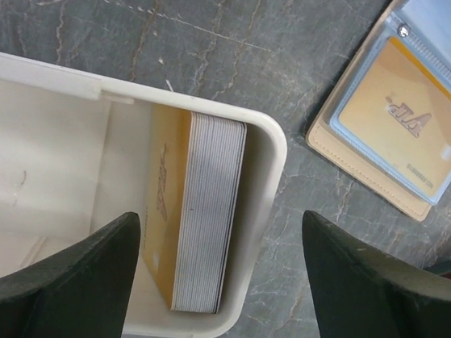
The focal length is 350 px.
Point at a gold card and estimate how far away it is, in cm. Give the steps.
Location: (402, 114)
Edges: (379, 156), (440, 84)
Span in pixels = sqrt((440 - 379)^2 + (156 - 84)^2) = 94 px
Real span ≈ 5.4 cm
Distance = focal length * real span / span in pixels = 350 * 5.4 / 94 = 20.1 cm
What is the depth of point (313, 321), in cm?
23.6
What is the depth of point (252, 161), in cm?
13.7
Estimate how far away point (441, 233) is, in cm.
23.7
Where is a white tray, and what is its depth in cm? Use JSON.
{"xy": [13, 133], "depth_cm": 16.3}
